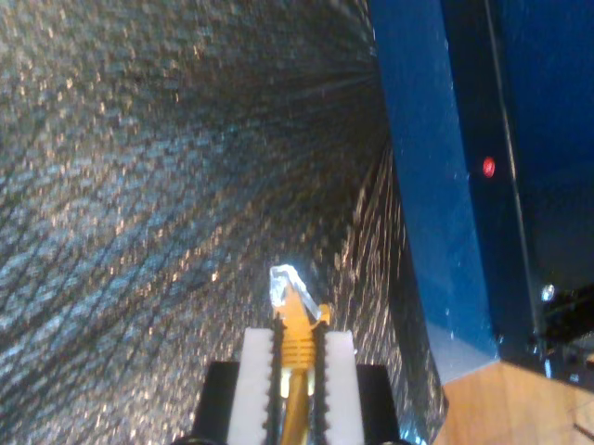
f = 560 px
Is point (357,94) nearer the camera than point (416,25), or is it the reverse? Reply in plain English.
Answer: Out of point (357,94) and point (416,25), closest to the camera is point (357,94).
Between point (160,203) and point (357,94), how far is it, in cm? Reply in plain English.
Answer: The actual distance between point (357,94) and point (160,203) is close to 13.3cm.
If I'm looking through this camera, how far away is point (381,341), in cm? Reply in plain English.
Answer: By my estimate, point (381,341) is 33.1cm from the camera.
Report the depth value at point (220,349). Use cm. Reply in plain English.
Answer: Relative to the camera, point (220,349) sits at a depth of 29.2cm.
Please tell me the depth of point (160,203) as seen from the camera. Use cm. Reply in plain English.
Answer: Point (160,203) has a depth from the camera of 28.3cm.
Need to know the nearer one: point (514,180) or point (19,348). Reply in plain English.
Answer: Of point (514,180) and point (19,348), nearest the camera position is point (19,348).
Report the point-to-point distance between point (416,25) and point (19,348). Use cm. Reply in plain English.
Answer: Straight-line distance, point (416,25) to point (19,348): 31.1cm.
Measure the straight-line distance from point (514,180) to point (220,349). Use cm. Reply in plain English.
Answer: Measured point to point, point (514,180) and point (220,349) are 22.4cm apart.
